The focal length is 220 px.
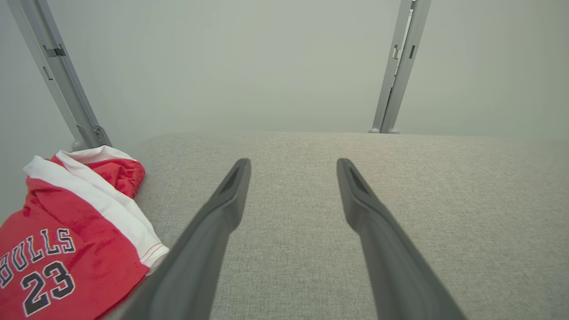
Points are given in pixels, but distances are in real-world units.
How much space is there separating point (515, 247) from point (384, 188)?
5.43 inches

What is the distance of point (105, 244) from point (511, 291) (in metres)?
0.37

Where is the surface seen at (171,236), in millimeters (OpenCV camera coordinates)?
(-117, 88, 225)

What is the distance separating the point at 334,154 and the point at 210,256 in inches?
12.00

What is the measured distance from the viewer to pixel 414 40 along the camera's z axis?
587mm

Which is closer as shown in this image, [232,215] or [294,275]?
[232,215]

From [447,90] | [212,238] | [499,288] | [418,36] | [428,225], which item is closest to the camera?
[212,238]

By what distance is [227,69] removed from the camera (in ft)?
2.12

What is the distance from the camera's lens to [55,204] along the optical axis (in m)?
0.20

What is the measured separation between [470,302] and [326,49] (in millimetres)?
606

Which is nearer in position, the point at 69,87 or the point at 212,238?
the point at 212,238

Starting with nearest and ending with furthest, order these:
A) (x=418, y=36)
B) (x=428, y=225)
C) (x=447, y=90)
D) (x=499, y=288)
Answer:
(x=499, y=288) → (x=428, y=225) → (x=418, y=36) → (x=447, y=90)

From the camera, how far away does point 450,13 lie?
1.791 feet

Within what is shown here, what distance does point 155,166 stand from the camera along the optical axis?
0.34 meters

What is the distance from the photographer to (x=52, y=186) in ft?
0.67

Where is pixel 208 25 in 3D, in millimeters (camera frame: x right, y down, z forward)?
(-205, -347, 582)

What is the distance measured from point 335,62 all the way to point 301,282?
0.59 meters

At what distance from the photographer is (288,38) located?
59.7 centimetres

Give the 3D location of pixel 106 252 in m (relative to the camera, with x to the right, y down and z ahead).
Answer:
(-0.165, 0.093, 0.194)

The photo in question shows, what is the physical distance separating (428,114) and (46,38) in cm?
116.3

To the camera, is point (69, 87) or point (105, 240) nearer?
point (105, 240)

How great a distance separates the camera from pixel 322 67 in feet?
2.08

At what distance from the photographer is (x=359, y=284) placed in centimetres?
18.4
